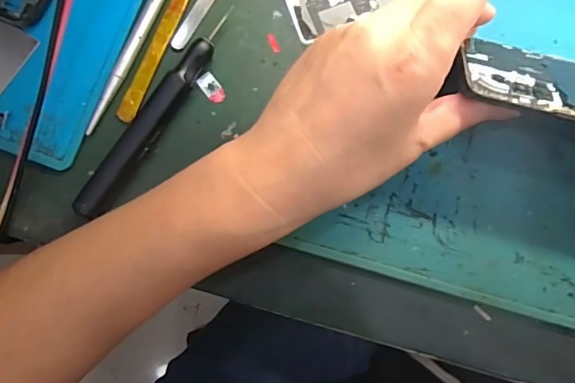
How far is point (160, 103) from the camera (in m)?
0.27
